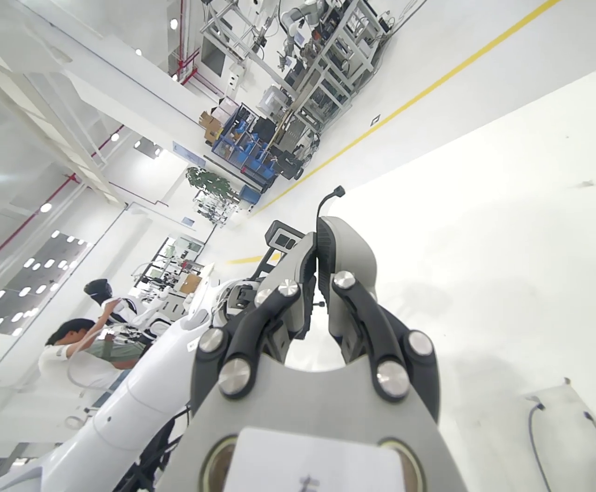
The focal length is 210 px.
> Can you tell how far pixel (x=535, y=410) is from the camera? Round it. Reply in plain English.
Roughly 0.18 m.
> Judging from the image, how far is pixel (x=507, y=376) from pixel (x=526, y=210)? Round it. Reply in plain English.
Roughly 0.20 m.
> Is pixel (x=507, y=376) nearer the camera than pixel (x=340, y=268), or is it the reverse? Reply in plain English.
Closer: pixel (x=340, y=268)
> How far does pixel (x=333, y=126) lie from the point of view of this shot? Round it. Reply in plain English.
The camera is 3.69 m from pixel (x=333, y=126).
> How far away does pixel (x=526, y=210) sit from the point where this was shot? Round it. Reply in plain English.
Roughly 0.26 m from the viewpoint.
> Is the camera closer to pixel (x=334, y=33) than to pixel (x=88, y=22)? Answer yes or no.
yes
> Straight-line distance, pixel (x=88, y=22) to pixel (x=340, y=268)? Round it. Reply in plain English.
It comes to 6.48 m.
